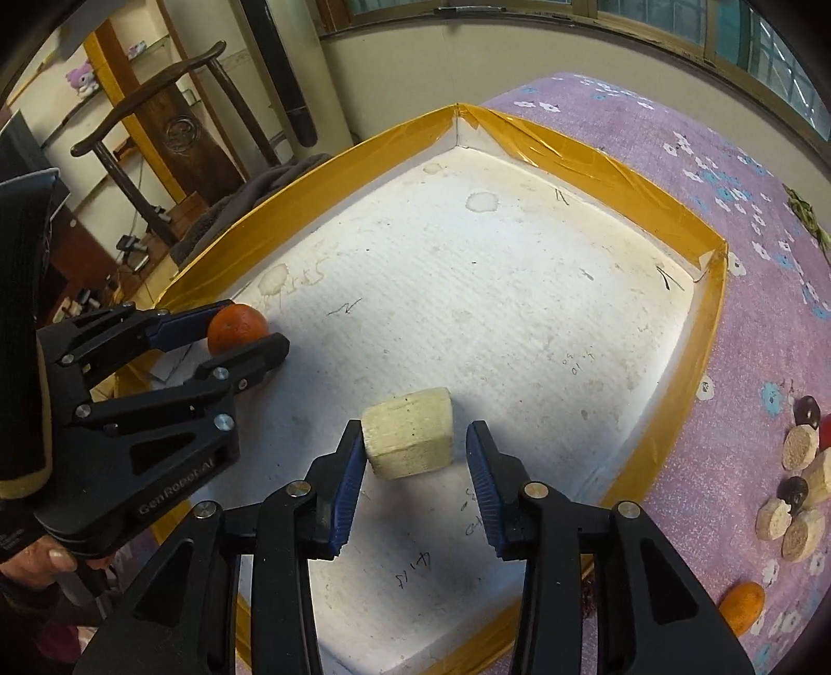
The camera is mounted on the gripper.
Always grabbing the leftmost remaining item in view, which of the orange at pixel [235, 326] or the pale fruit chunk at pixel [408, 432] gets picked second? the pale fruit chunk
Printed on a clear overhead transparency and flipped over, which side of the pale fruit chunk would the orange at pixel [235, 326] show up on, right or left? right
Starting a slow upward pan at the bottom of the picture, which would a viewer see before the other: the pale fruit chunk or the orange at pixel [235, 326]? the pale fruit chunk
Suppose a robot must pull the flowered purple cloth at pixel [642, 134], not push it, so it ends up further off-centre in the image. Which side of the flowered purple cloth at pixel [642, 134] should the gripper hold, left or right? right
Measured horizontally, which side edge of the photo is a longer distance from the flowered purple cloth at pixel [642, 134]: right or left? left
